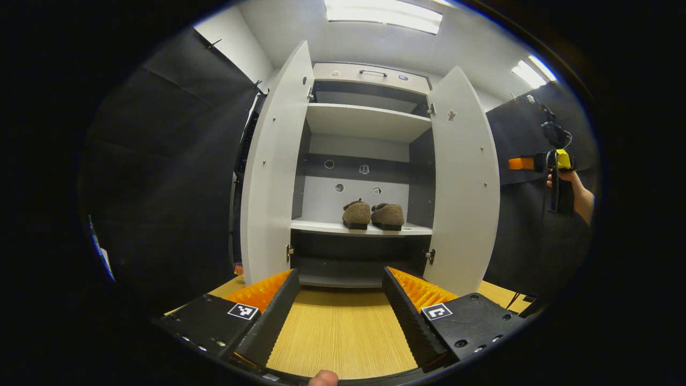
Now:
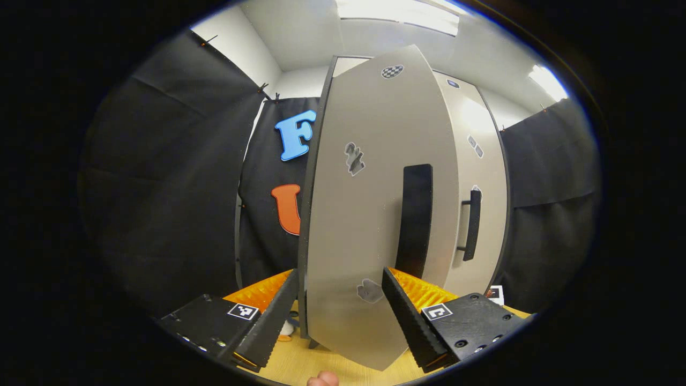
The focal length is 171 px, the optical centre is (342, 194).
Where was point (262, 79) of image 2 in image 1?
[256, 76]
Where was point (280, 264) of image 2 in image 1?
hidden
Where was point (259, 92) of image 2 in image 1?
[254, 88]
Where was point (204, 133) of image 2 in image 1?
[209, 121]
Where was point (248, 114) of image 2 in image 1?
[245, 105]
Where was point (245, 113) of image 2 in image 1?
[242, 105]
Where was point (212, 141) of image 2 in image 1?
[215, 128]
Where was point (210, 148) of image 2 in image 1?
[213, 134]
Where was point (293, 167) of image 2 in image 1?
hidden
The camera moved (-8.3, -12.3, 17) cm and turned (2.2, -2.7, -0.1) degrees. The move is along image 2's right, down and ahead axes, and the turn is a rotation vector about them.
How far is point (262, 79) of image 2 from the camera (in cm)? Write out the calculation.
Same point in image 1: (256, 76)
Lens distortion: too large to triangulate
Depth by eye: about 132.3 cm
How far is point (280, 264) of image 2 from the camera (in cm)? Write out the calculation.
Same point in image 1: hidden, so can't triangulate
Depth by eye: about 84.6 cm
